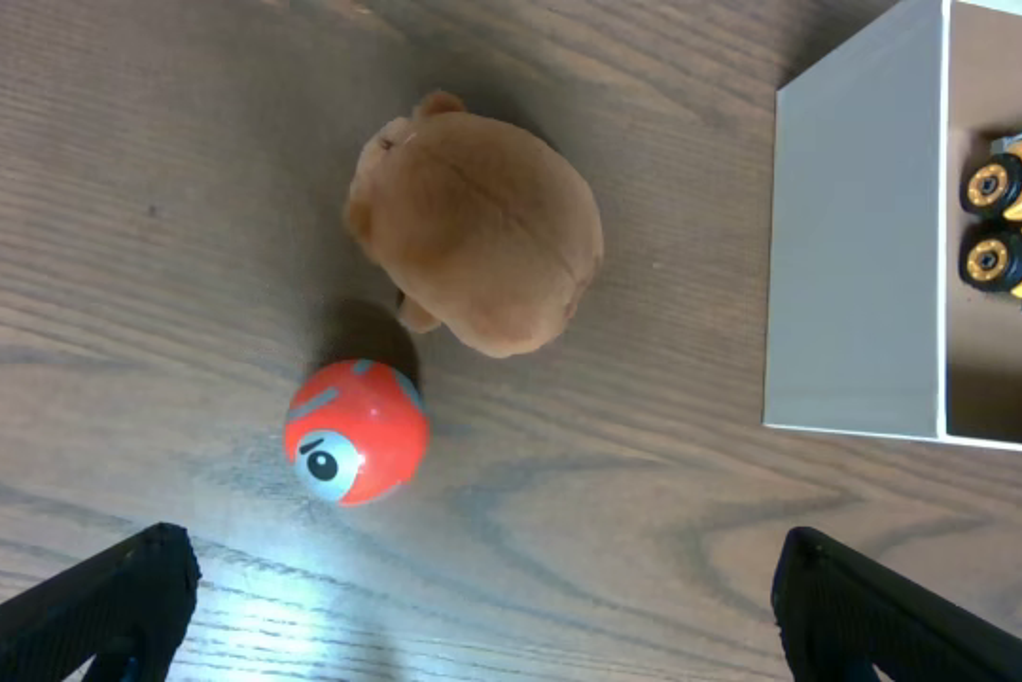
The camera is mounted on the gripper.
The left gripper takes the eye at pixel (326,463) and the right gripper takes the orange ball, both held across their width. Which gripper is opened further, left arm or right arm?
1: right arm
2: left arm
1
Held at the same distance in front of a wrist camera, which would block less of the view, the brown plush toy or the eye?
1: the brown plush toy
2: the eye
2
